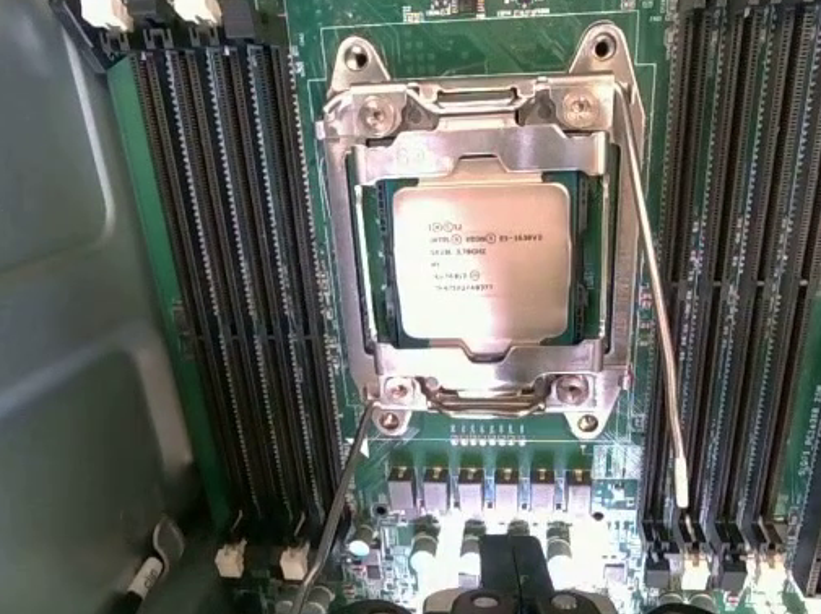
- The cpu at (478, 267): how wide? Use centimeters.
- Looks like 4.4 cm.
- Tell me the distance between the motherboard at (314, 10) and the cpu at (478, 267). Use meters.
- Estimated: 0.070 m.
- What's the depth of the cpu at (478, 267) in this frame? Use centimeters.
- It's about 15.9 cm away.
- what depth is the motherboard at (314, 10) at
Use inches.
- It's about 5.8 in away.
